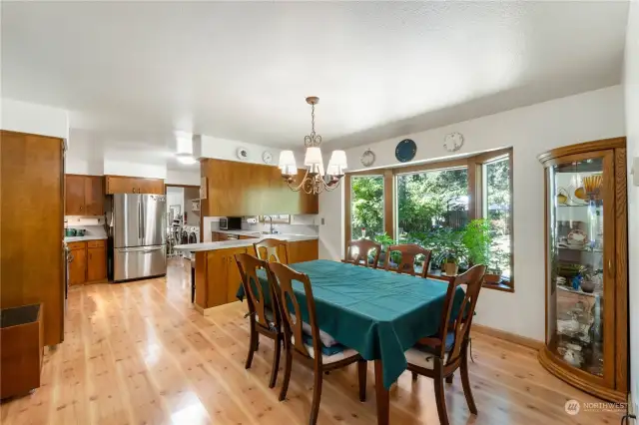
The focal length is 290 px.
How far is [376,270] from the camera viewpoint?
2791mm

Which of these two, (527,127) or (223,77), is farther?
(527,127)

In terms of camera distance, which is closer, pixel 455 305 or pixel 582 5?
pixel 582 5

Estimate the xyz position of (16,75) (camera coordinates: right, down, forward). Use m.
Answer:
(-2.24, -1.02, 2.13)

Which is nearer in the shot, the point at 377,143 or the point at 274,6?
the point at 274,6

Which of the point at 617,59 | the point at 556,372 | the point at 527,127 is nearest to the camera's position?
the point at 617,59

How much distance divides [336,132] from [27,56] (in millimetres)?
2821

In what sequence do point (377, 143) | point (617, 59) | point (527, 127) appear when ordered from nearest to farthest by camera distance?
point (617, 59)
point (527, 127)
point (377, 143)

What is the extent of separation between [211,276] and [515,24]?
3775mm

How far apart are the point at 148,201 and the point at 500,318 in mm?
5883

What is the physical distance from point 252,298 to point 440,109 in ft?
8.29

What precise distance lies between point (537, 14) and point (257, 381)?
9.76 feet

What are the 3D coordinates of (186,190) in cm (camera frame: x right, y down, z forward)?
(-407, -69, 878)

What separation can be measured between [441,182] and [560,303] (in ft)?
5.95

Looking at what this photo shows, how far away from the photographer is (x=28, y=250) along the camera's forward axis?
2594 millimetres

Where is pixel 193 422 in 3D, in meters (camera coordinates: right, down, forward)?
(-0.80, 1.34, 1.83)

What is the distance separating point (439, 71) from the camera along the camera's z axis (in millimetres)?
2080

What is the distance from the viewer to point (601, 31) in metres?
1.63

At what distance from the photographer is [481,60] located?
1933mm

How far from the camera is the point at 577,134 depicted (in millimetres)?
2482

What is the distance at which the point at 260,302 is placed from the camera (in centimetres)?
232

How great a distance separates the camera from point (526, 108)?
277 centimetres

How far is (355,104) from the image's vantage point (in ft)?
9.00
